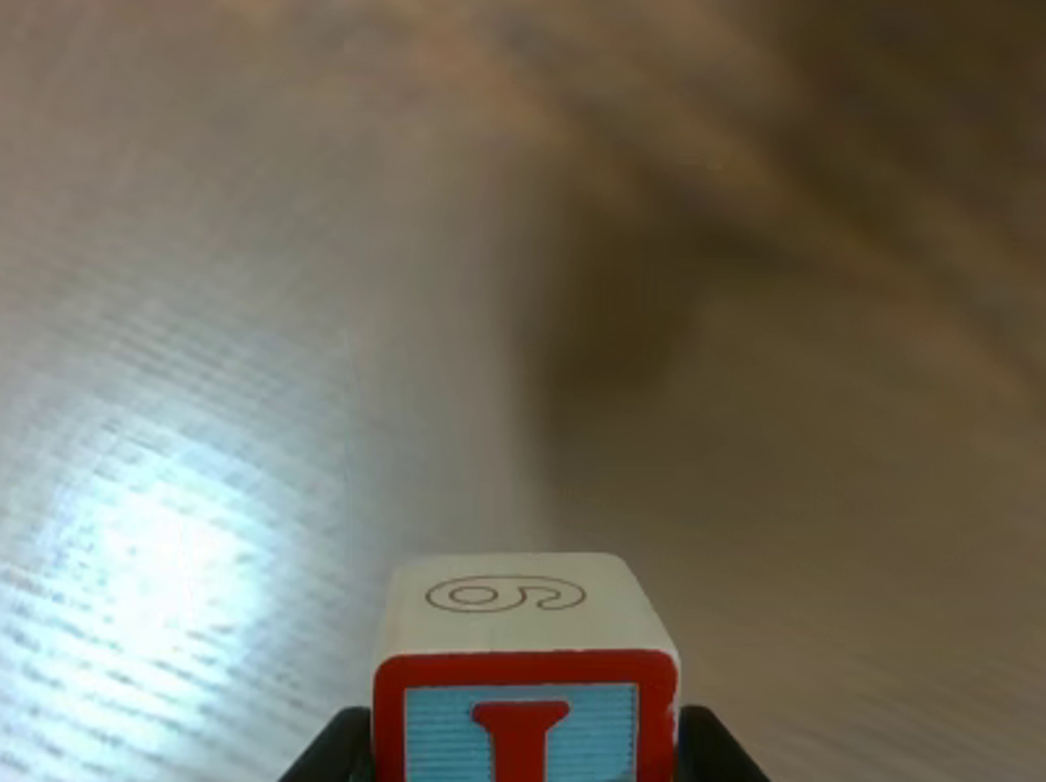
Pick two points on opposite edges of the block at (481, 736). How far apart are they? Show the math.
Real span ≈ 2.9 cm
Edges: (374, 738), (674, 733)
Span in the image = √((674 - 374)² + (738 - 733)²) = 300 px
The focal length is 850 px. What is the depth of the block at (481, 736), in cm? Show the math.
Depth = focal length · real span / span in the image = 850 · 2.9 / 300 = 8.2 cm
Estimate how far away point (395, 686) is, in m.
0.079
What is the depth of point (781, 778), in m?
0.184
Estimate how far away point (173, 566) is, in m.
0.165
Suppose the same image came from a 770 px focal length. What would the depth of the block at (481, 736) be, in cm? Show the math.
Depth = focal length · real span / span in the image = 770 · 2.9 / 300 = 7.4 cm
